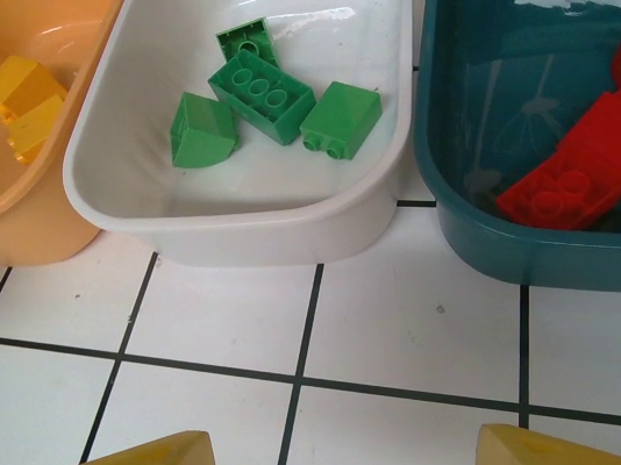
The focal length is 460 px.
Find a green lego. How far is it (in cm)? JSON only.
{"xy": [347, 113], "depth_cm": 25.5}
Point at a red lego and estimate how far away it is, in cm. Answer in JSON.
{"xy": [605, 159], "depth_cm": 20.5}
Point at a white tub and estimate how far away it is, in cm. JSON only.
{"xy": [347, 204], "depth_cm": 17.5}
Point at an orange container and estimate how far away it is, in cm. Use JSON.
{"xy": [19, 217], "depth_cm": 22.4}
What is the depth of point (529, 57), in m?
0.264
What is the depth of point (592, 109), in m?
0.212
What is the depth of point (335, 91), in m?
0.262
